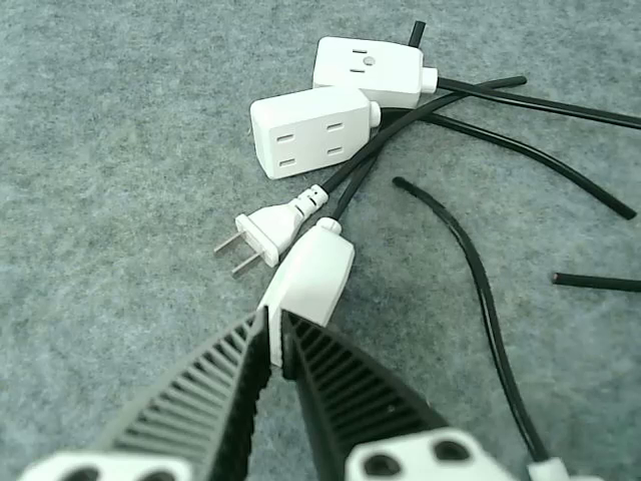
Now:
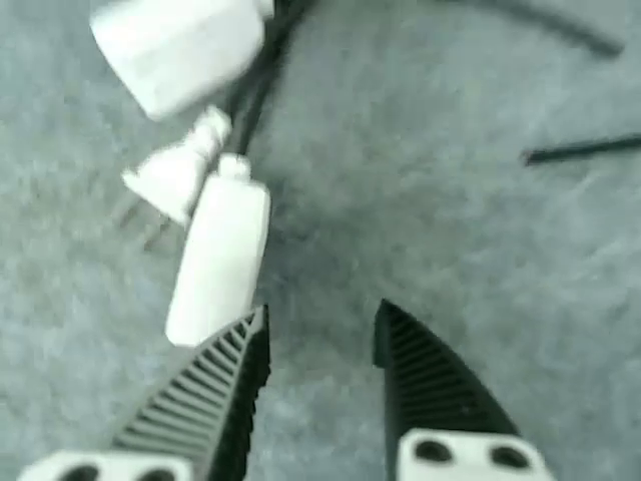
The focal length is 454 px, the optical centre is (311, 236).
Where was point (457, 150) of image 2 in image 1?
[499, 261]
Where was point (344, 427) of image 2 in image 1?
out of view
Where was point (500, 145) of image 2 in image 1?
[534, 265]
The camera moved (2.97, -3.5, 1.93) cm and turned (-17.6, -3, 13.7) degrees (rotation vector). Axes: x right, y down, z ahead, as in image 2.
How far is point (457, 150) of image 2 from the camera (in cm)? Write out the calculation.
In image 1: (499, 261)
Lens distortion: small
Corrected for the turn = (499, 261) rotated by (17.6, 3, -13.7) degrees = (520, 67)
Disparity in y = 67 - 150 = -83 px
Pixels from centre = 67 - 236 = -169 px
Depth = (focal length · move down - pixels from centre · move ahead) / disparity = (454 · (-3.5) - (-169) · 1.93) / (-83) = (-1589 - (-326.17)) / (-83) = -1262.83 / (-83) = 15.2 cm
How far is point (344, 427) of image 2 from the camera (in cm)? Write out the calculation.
In image 1: out of view, so can't triangulate
Estimated depth ≈ 15.5 cm
